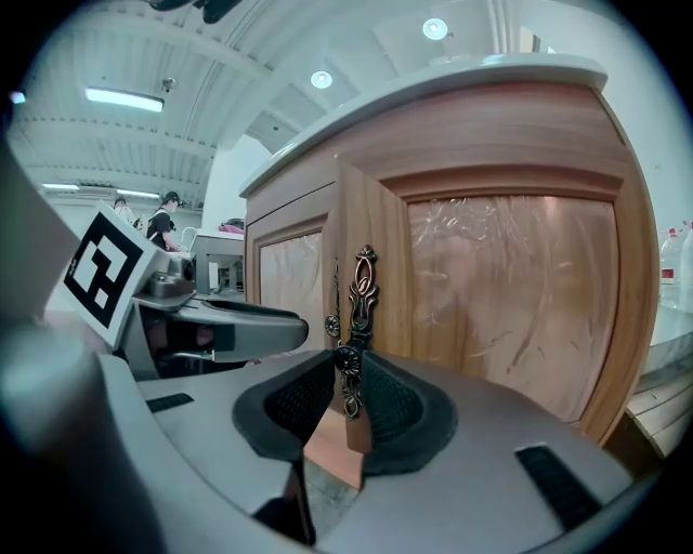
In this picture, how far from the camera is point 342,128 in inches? 6.4in
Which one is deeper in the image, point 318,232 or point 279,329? point 318,232
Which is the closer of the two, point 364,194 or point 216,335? point 216,335
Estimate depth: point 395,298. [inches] 4.4in
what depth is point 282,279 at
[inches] 9.7in
